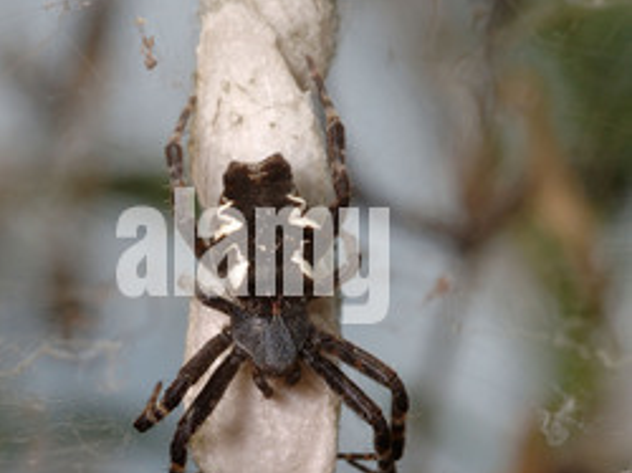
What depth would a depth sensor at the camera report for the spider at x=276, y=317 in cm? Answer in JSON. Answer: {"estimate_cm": 9.1}
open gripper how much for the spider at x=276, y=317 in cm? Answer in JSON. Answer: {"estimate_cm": 1.2}
